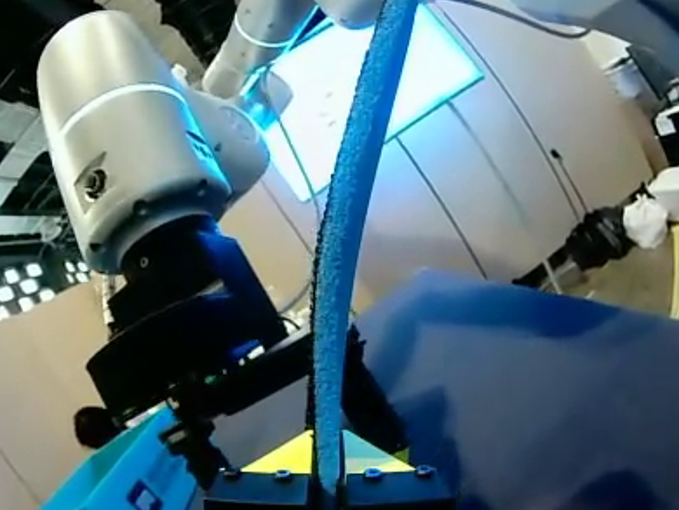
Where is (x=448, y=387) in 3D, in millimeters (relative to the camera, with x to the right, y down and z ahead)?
(131, 155, 404)

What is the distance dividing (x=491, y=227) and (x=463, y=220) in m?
0.185

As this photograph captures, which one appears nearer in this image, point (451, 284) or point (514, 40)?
point (451, 284)

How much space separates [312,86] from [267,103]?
112.3 centimetres

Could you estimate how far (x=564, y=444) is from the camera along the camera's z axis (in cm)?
21.4

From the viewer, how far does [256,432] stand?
0.627 metres

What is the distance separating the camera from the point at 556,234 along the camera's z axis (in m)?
2.100

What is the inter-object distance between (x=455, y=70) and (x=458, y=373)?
4.559ft

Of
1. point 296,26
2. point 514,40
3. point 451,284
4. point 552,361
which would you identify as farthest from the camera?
point 514,40

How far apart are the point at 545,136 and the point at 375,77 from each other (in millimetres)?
2468

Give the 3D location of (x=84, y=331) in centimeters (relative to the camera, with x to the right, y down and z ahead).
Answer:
(-190.9, 52.7, 223.3)

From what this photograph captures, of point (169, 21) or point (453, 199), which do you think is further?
point (169, 21)

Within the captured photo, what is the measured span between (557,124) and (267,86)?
2.167 meters

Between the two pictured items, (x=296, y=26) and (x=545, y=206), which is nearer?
(x=296, y=26)

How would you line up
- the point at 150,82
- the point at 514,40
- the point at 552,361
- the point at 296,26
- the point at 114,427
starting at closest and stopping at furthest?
the point at 150,82, the point at 552,361, the point at 296,26, the point at 114,427, the point at 514,40

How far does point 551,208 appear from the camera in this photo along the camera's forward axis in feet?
6.828

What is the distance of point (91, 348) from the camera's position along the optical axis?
220.2 cm

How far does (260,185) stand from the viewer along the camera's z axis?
7.315ft

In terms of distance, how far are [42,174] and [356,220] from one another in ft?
19.549

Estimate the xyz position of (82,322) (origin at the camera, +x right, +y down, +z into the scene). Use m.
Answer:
(-1.937, 0.465, 2.254)

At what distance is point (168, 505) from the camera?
42.6 centimetres

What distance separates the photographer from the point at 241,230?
7.515ft

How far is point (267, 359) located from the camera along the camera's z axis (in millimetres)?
169
